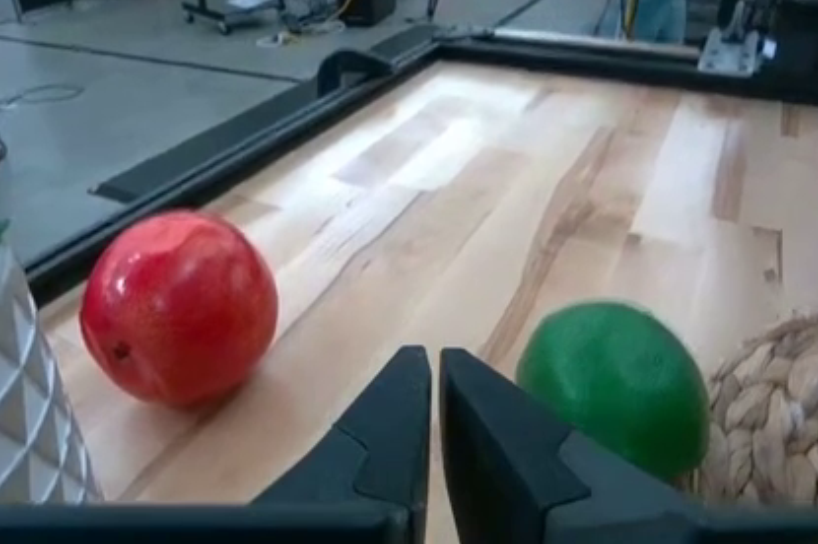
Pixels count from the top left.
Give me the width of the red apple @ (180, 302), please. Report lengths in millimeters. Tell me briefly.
Width-wise, the red apple @ (180, 302) comes in at 78 millimeters.
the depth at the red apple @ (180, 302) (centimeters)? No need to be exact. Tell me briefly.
From the viewpoint of this photo, the red apple @ (180, 302) is 25 centimeters away.
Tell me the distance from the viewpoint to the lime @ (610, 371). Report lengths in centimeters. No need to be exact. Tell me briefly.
The lime @ (610, 371) has a depth from the camera of 21 centimeters.
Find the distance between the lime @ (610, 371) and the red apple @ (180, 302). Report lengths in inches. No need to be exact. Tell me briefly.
The estimated distance from the red apple @ (180, 302) to the lime @ (610, 371) is 6 inches.
